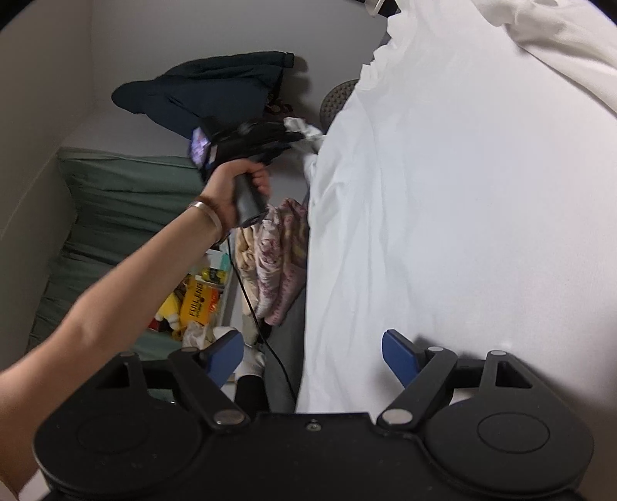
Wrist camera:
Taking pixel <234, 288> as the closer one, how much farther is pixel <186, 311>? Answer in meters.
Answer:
0.19 metres
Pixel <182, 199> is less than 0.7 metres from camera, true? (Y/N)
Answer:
N
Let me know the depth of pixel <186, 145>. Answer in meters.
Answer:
1.41 metres
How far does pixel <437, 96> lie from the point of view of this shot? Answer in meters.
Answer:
0.16 metres
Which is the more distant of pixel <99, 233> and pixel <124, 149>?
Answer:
Pixel <99, 233>
